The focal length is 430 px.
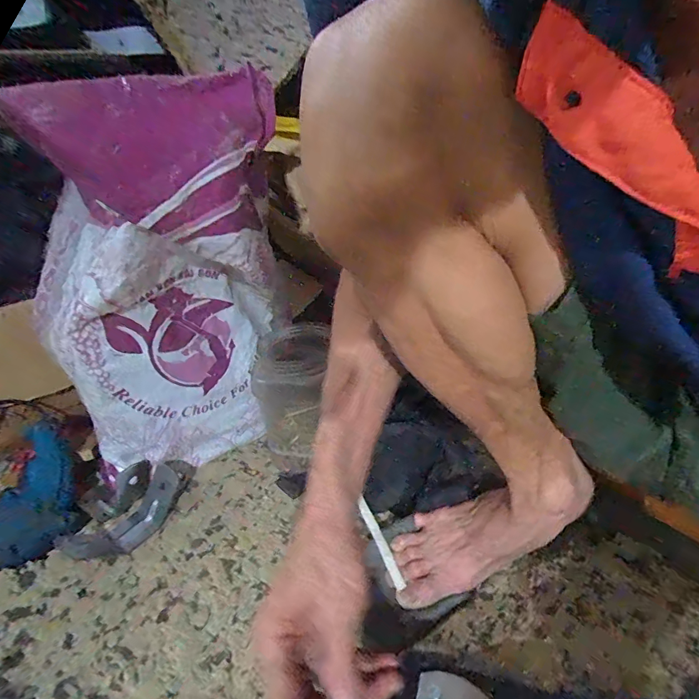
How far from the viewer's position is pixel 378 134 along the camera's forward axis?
0.601 feet

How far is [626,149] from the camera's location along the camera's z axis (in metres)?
0.157

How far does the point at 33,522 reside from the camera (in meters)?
0.537

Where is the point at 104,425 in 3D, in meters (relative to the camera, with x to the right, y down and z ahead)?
(-0.316, 0.098, 0.539)

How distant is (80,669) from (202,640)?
0.387ft

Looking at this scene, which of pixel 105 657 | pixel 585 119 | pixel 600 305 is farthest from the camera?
pixel 105 657

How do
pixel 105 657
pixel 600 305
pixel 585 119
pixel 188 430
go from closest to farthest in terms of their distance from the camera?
pixel 585 119, pixel 600 305, pixel 105 657, pixel 188 430

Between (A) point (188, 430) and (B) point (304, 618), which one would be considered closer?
(B) point (304, 618)

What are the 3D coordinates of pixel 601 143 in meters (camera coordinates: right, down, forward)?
(0.092, -0.075, 0.161)

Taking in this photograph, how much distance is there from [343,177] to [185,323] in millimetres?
413

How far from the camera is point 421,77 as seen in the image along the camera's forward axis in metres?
0.177

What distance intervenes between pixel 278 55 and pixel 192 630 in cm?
58.5

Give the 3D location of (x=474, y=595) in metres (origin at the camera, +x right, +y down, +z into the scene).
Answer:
(0.129, 0.257, 0.440)

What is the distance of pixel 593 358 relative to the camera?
0.948 feet

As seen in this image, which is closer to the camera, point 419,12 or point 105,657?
point 419,12

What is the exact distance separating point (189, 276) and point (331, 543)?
0.383 metres

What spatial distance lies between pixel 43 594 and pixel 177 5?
60.5cm

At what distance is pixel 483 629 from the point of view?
408 millimetres

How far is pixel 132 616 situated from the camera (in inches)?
17.25

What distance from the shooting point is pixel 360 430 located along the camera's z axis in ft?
1.141

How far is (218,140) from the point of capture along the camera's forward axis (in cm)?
40.0

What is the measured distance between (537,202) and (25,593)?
2.087ft

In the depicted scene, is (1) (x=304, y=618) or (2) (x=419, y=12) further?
(1) (x=304, y=618)
